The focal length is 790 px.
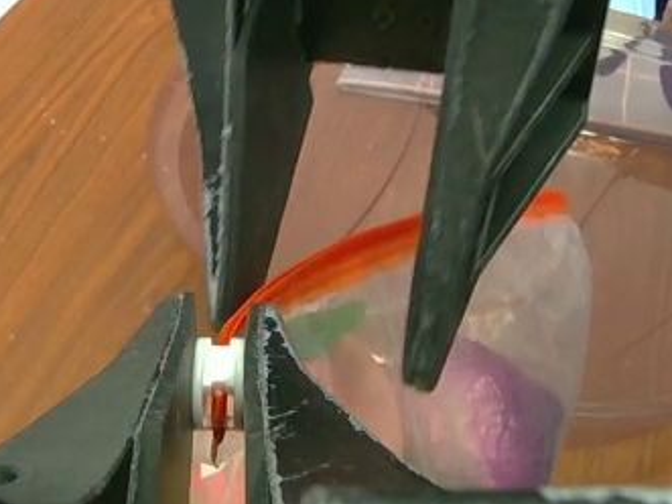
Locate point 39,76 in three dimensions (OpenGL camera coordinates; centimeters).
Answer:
(-27.7, 16.4, -70.8)

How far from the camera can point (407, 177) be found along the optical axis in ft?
2.039

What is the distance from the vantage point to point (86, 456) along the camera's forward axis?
0.079 meters

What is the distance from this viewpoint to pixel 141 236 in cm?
59.0

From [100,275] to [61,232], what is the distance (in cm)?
5.6

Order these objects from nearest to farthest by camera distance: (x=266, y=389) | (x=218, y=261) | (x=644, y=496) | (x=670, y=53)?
(x=644, y=496)
(x=266, y=389)
(x=218, y=261)
(x=670, y=53)

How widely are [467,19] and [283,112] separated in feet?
0.169

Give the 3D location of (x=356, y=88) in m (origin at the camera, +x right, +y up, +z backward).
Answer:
(0.017, 0.142, -0.681)

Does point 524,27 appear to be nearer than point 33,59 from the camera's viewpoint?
Yes

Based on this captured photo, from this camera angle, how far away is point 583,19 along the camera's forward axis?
153 millimetres

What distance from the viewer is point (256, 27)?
0.481 feet

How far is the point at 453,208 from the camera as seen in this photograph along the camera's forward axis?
139 millimetres

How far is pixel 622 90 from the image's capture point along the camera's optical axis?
2.121ft

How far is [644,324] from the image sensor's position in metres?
0.538

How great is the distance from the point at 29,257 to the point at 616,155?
457 millimetres

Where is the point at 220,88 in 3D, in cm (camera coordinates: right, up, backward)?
(-2.2, 3.0, -14.5)

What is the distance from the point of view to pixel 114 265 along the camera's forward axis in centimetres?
57.4

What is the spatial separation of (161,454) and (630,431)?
1.192 feet

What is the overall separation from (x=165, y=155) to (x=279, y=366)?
40.8cm

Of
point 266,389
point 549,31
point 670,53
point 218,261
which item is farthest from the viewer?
point 670,53

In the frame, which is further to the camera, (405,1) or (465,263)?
(405,1)

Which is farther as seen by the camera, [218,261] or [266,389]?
[218,261]

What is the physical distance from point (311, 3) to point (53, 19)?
0.675 metres
